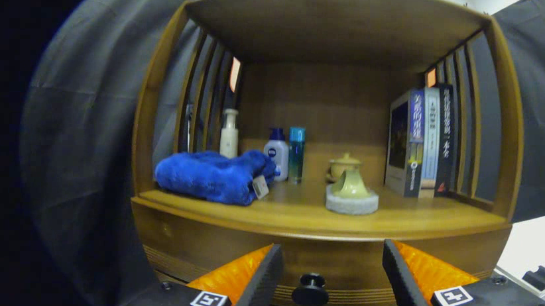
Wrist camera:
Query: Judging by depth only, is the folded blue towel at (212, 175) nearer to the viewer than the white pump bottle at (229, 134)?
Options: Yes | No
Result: Yes
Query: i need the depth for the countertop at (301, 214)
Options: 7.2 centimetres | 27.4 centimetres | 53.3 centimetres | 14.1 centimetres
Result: 27.4 centimetres
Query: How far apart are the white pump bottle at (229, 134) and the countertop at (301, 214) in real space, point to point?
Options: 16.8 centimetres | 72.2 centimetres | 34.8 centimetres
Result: 34.8 centimetres
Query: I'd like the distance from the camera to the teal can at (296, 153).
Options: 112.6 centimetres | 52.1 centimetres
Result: 52.1 centimetres
